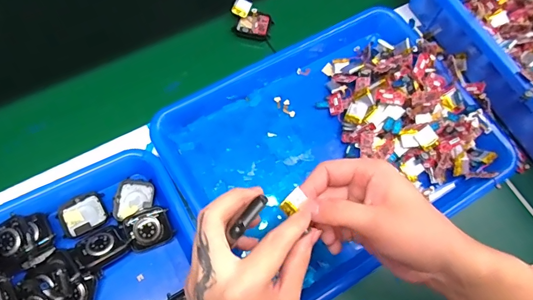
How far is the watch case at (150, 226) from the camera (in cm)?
35.9
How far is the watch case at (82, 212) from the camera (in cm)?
36.7
